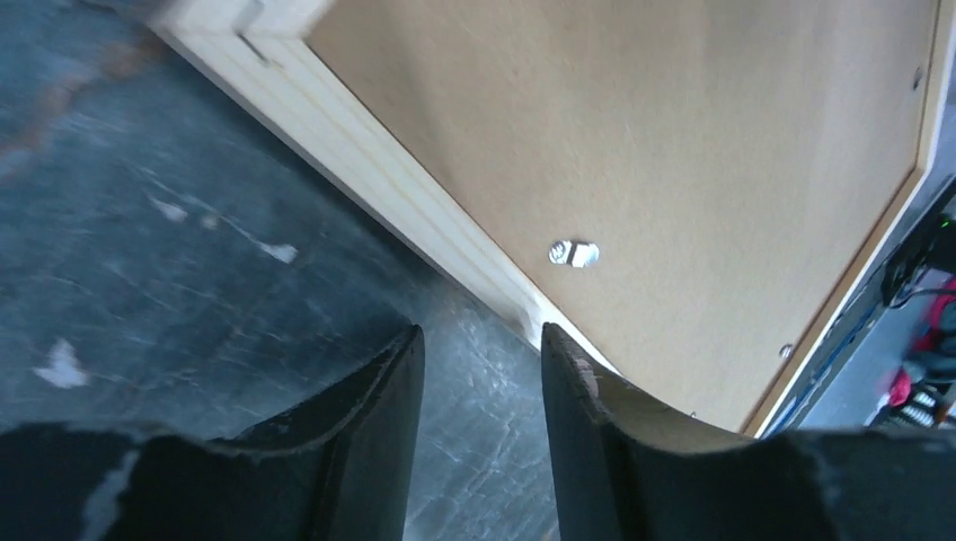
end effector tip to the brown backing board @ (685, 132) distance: 11.5 cm
